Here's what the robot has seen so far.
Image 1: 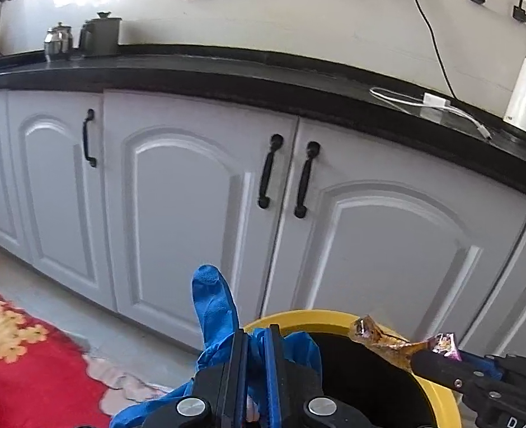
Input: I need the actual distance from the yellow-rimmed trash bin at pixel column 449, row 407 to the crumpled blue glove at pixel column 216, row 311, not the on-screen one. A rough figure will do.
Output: 305 mm
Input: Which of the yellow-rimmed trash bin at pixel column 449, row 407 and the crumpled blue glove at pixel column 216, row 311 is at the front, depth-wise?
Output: the crumpled blue glove
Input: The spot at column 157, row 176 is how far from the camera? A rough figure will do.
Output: 623 mm
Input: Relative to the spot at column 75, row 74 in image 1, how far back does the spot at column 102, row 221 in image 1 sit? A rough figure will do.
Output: 153 mm
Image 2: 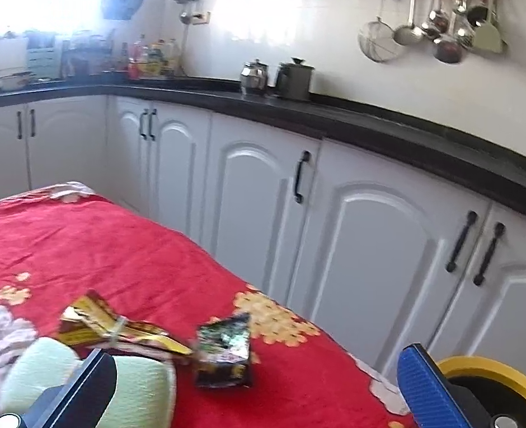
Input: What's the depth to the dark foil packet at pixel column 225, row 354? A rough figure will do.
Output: 259 mm
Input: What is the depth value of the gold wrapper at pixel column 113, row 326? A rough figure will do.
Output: 258 mm
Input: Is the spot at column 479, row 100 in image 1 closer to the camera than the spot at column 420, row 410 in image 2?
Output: no
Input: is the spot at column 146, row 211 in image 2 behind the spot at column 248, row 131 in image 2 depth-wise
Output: yes
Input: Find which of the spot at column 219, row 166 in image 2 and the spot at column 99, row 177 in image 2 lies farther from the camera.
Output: the spot at column 99, row 177 in image 2
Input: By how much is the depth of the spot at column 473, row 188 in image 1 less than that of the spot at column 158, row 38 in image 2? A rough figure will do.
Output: 1556 mm
